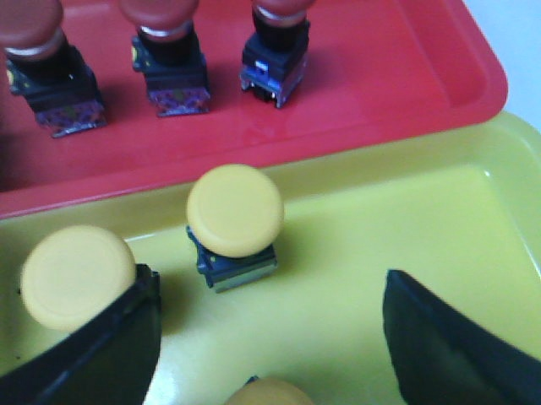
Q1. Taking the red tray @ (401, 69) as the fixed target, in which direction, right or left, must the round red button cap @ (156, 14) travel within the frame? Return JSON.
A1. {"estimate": "right"}

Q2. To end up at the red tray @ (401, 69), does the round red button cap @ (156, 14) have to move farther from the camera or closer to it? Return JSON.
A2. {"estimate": "farther"}

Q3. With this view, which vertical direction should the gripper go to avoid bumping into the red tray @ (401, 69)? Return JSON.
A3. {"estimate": "down"}

